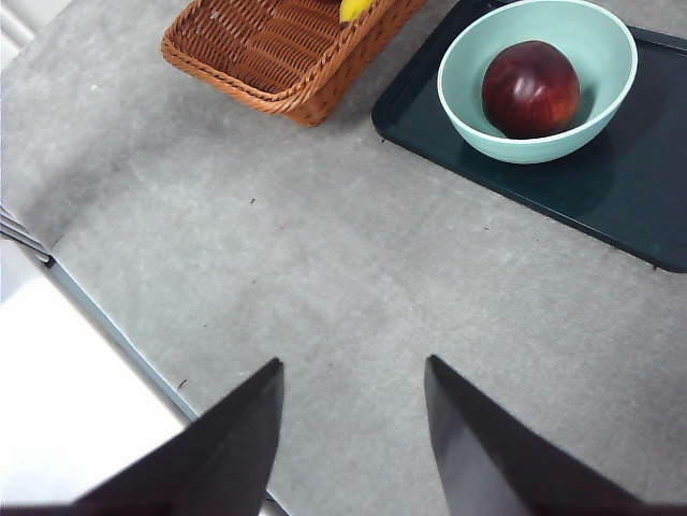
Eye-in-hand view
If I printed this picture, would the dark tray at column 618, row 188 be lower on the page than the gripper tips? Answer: No.
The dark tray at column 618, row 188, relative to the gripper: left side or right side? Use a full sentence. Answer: The lateral correction needed for the dark tray at column 618, row 188 is to the right.
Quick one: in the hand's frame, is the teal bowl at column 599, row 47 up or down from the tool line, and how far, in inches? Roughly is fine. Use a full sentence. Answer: For the arm to point straight at the teal bowl at column 599, row 47, its up/down shift in gripper coordinates is 3 inches up.
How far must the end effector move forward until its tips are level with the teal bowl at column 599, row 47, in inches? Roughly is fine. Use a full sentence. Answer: Along the tool axis, the teal bowl at column 599, row 47 sits beyond the tool tip by 9 inches.
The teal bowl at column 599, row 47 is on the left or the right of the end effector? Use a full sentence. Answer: Compared with the jaws, the teal bowl at column 599, row 47 is off to the right.
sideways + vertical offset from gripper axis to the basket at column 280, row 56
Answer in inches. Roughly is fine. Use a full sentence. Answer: In the gripper's own frame, pointing the fingers straight at the basket at column 280, row 56 calls for a shift of 3 inches left and 3 inches up.
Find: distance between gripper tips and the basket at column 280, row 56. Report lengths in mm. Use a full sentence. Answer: The Euclidean distance from the gripper fingertips to the basket at column 280, row 56 is 416 millimetres.
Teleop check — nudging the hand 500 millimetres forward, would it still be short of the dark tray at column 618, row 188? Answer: no
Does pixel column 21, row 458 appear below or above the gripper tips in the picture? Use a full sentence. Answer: Pixel column 21, row 458 appears below the gripper tips in the picture.
